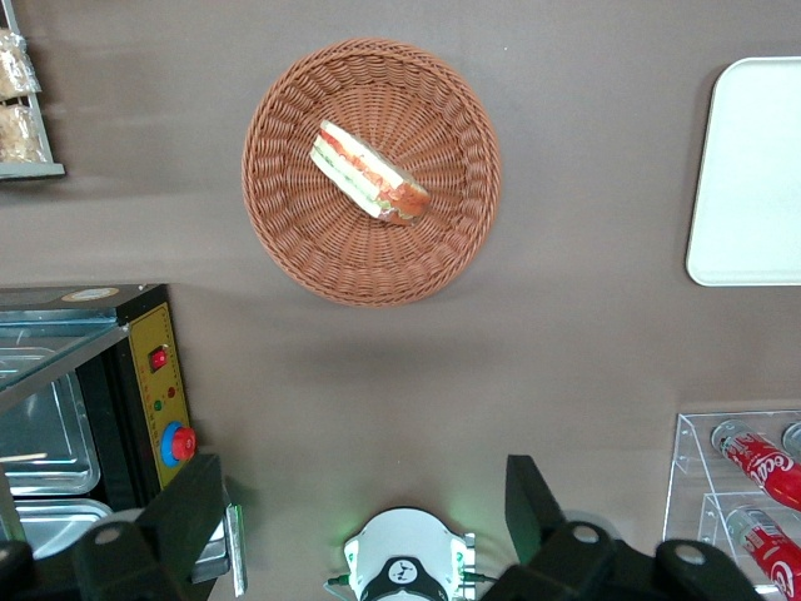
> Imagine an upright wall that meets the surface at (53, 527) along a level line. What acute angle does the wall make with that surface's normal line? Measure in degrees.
approx. 5°
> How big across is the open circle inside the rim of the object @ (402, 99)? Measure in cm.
approx. 27.2 centimeters
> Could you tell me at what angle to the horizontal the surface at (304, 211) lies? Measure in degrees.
approx. 4°
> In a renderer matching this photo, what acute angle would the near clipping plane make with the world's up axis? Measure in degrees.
approx. 74°
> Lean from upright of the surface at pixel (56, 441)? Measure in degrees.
approx. 85°
